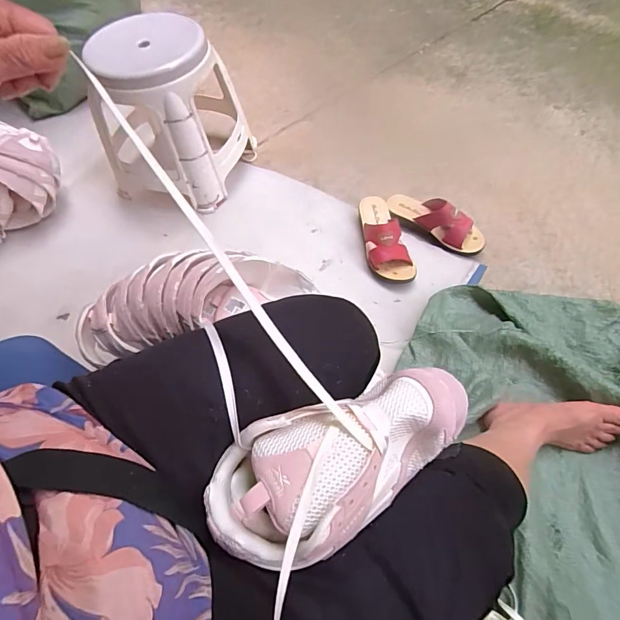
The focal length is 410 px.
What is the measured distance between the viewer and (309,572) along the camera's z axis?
30.9 cm

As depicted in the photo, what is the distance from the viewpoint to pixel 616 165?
1009 millimetres

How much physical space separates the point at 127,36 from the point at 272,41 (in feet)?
2.31

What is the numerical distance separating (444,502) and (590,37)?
160.6 cm

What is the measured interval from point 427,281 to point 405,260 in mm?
68

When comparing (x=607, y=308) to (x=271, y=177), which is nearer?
(x=607, y=308)

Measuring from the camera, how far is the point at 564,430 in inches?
24.41

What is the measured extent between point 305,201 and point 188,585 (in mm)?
834

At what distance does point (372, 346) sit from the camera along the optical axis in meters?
0.41

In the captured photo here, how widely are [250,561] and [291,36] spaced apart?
1.54 meters

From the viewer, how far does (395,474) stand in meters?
0.34

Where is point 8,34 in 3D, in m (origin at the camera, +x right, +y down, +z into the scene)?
(-0.200, -0.183, 0.272)

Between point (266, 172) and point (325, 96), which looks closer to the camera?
point (266, 172)

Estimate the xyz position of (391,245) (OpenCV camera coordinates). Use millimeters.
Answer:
(165, -130, 825)

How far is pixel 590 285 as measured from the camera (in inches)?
32.57

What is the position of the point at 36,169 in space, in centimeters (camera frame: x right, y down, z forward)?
(-60.5, -30.9, 90.5)

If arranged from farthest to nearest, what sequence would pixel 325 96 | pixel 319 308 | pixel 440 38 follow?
pixel 440 38, pixel 325 96, pixel 319 308

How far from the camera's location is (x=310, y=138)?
3.648 feet

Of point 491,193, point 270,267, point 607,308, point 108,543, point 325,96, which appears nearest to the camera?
point 108,543

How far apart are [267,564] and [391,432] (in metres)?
0.14

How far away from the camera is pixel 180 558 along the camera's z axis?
0.28 metres

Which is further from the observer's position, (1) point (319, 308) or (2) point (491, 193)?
(2) point (491, 193)

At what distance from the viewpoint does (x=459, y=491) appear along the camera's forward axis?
1.203ft
